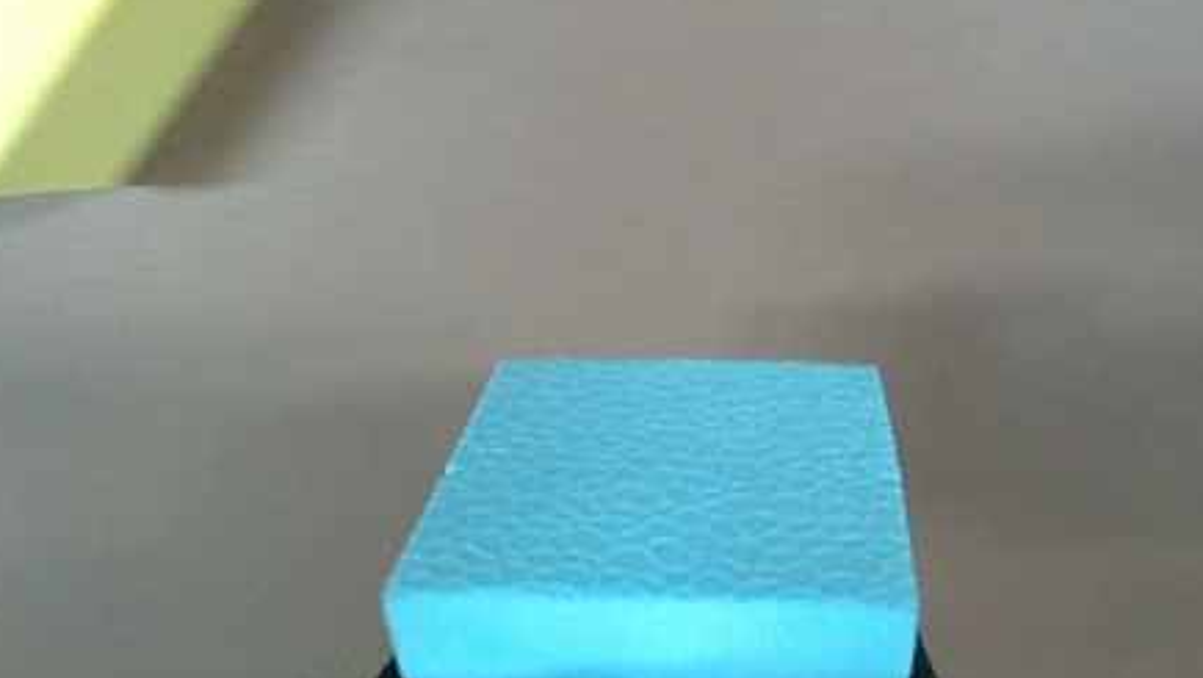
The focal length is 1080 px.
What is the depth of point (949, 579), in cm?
30.0
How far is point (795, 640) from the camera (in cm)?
11.5
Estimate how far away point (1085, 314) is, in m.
0.291
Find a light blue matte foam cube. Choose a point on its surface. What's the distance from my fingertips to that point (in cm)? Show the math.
Where the fingertips would meet: pixel (674, 666), depth: about 16.4 cm
Light blue matte foam cube: pixel (651, 601), depth: about 11.4 cm
Ahead = object depth - fingertip depth = 11.4 - 16.4 = -5.0 cm
Right of the fingertips: about 0.1 cm
Down from the fingertips: about -2.6 cm
Total distance = sqrt(ahead^2 + right^2 + down^2) = sqrt((-5.0)^2 + 0.1^2 + (-2.6)^2) = 5.6 cm
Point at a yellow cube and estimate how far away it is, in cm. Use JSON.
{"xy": [34, 20], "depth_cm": 21.6}
